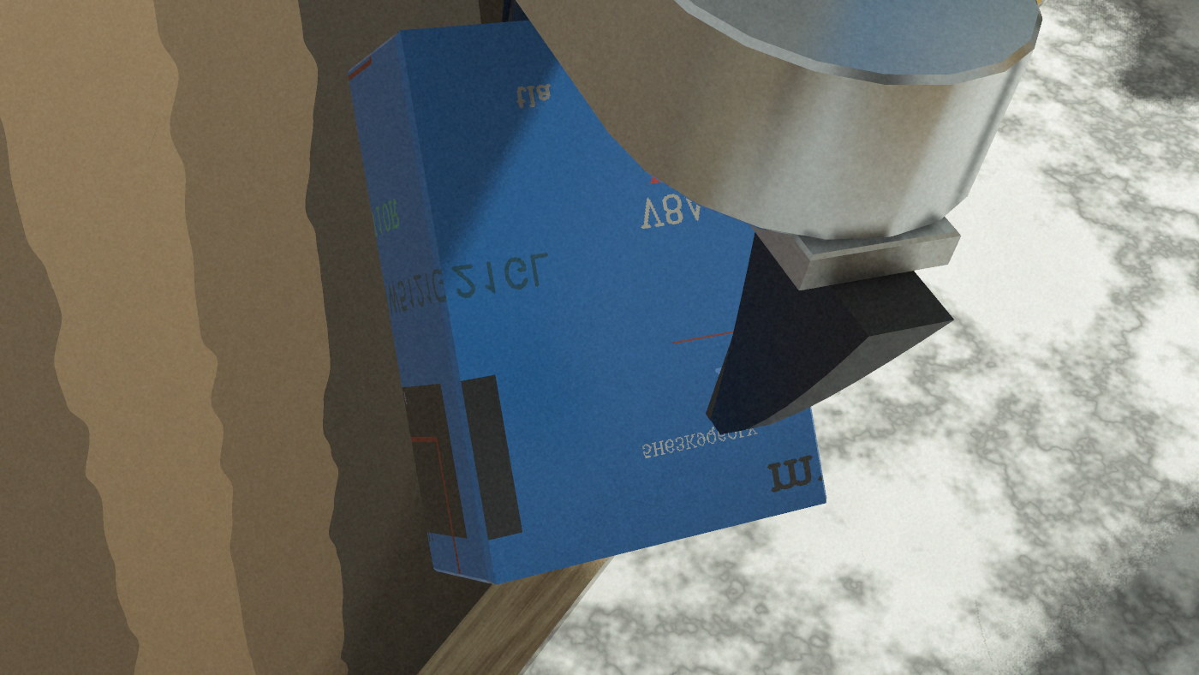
distance the box at pixel column 553, row 317 to pixel column 400, row 65: 0.048 m
distance pixel column 432, row 342 to pixel column 466, row 201: 0.024 m
distance pixel column 617, row 152 to pixel column 1126, row 659: 0.338 m
distance pixel column 845, row 35 to pixel column 1024, row 484: 0.416 m
the box at pixel column 553, row 317 depth: 0.258 m
estimated depth of pixel column 1024, row 484: 0.568 m
